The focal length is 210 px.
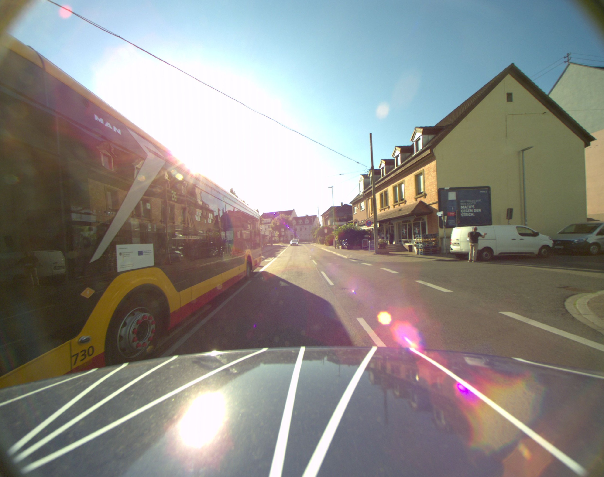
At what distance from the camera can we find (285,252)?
27.6 meters

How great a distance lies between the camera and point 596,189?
64.4 ft

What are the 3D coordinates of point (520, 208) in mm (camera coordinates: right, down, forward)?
(15641, -2326, 15292)

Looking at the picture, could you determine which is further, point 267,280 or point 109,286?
point 267,280

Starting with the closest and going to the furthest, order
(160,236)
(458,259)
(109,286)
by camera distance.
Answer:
(109,286) → (160,236) → (458,259)

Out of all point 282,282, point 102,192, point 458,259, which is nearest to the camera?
point 102,192

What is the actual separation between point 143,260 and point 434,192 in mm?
17483

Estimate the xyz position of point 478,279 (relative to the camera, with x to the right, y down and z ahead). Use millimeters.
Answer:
(6366, 1403, 7680)

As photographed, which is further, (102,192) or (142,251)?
(142,251)

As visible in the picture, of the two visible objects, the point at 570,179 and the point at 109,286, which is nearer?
the point at 109,286

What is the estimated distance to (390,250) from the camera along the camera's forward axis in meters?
19.8

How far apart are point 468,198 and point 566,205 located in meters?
7.61

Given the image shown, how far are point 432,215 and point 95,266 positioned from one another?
17956 mm

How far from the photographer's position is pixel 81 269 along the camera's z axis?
228 centimetres

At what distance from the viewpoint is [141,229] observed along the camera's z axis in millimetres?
6164

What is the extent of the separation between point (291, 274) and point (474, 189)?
14568mm

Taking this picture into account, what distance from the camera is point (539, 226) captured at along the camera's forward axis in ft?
50.5

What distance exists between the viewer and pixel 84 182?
2296 millimetres

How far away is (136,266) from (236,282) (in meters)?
4.31

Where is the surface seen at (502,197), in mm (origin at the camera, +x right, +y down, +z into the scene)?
(14233, -3110, 15168)

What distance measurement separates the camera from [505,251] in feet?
37.2

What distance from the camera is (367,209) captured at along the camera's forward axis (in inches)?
1159

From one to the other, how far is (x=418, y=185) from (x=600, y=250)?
10.3 meters
